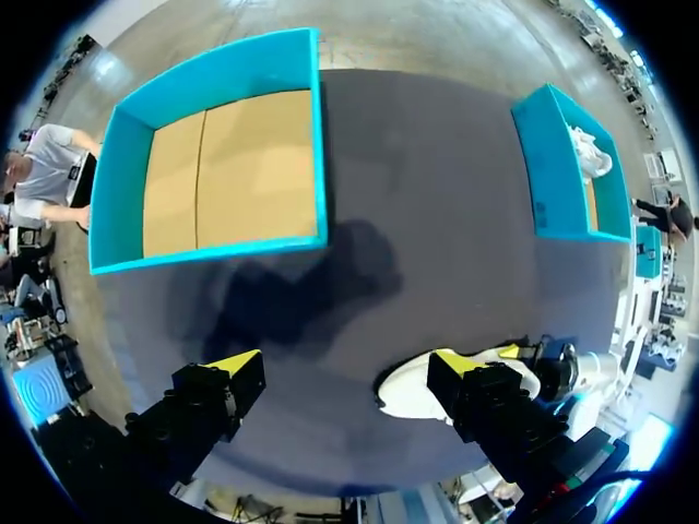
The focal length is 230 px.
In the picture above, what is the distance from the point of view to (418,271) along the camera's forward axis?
13.46 inches

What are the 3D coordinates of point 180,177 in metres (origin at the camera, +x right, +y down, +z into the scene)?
(-0.293, -0.158, 0.305)

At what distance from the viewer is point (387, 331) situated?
0.35 meters

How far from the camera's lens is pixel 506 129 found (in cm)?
33.1

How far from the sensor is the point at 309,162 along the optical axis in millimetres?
318

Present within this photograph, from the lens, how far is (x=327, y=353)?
344mm

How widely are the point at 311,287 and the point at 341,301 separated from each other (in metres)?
0.05

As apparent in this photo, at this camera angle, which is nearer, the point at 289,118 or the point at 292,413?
the point at 289,118

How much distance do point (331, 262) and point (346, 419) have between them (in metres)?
0.29

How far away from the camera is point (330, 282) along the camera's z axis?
1.104 feet

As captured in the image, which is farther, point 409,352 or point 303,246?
point 409,352

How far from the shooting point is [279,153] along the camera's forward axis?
0.31m

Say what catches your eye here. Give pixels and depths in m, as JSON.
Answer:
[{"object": "shoe", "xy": [410, 396], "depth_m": 0.296}]

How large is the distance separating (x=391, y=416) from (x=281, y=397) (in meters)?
0.20

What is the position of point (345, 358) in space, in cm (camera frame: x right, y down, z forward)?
(-0.3, 14.4, 34.7)

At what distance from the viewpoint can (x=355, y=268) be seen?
1.105 feet

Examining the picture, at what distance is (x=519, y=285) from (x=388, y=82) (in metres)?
0.45

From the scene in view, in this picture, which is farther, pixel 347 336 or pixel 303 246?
pixel 347 336
